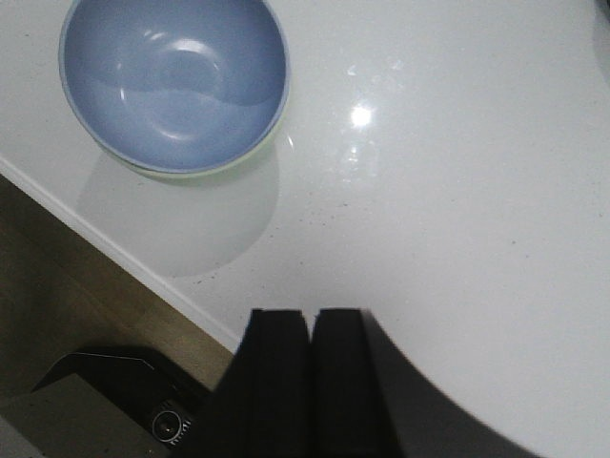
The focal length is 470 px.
<question>Give me the depth of pixel (546, 304).</question>
<answer>0.315 m</answer>
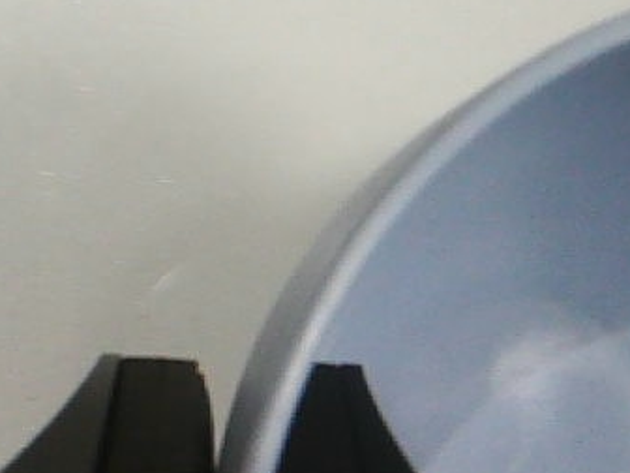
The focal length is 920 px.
<question>Give me the depth of pixel (522, 312).</question>
<answer>0.165 m</answer>
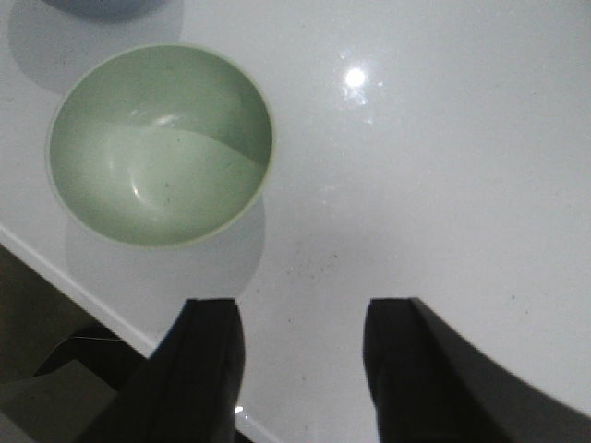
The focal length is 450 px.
<question>Give me the depth of pixel (482, 130).</question>
<answer>0.328 m</answer>
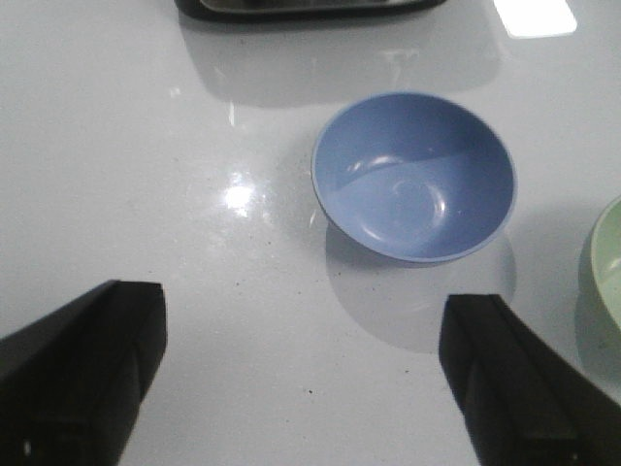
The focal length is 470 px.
<question>Give me the depth of pixel (489, 169).</question>
<answer>0.332 m</answer>
